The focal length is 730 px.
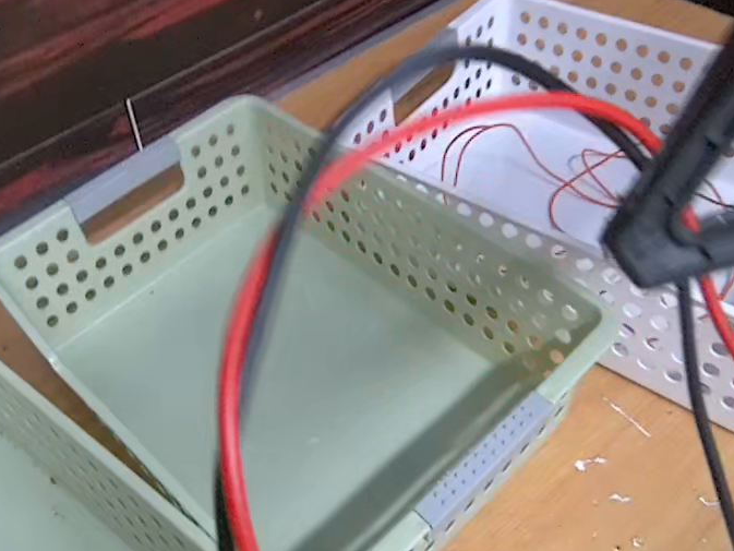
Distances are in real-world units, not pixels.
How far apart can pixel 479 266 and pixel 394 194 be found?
0.065 metres

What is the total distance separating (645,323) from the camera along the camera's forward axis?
399 millimetres

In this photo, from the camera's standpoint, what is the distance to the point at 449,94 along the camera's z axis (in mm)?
567

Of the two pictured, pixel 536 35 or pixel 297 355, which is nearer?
pixel 297 355

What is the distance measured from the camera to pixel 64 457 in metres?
0.354

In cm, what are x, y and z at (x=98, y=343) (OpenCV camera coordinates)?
(-17.7, 4.3, 46.4)

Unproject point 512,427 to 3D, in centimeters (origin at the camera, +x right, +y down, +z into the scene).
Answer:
(6.1, 6.2, 31.9)

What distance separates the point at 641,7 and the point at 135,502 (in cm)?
62.0

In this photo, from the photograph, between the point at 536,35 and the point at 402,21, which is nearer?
the point at 536,35

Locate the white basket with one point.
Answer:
[682,79]

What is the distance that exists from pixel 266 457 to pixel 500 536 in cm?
13.0

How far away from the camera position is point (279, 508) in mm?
381

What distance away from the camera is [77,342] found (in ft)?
1.526

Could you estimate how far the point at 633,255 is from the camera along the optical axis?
0.592ft

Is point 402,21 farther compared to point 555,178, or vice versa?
point 402,21

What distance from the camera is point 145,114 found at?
2.012 feet

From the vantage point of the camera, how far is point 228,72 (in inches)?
25.59

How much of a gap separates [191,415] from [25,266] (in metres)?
0.130
